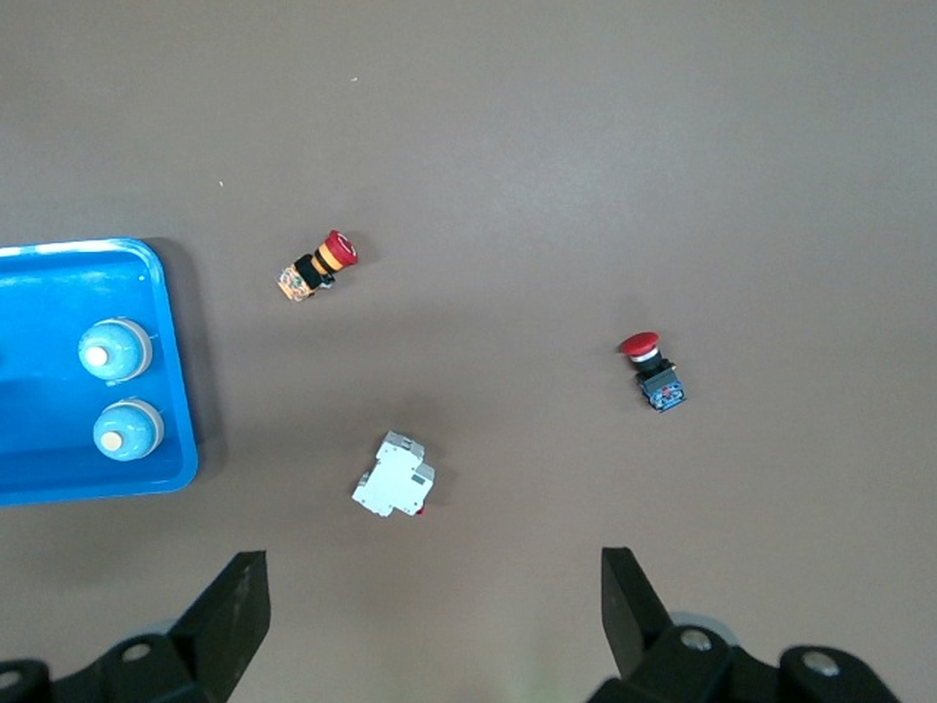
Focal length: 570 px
**With the gripper camera fixed, should the tray at x=66, y=286 be shifted right or left to centre it horizontally?**
Right.

**If the robot picked up the white breaker, which horizontal direction would it need to carry it to reach the tray at x=66, y=286?**
Left.

**Can you confirm whether the white breaker is wider than 5 inches? (yes/no)**
No.

**From what you can see on screen, is the tray at x=66, y=286 up or down from the white breaker?**
Up.

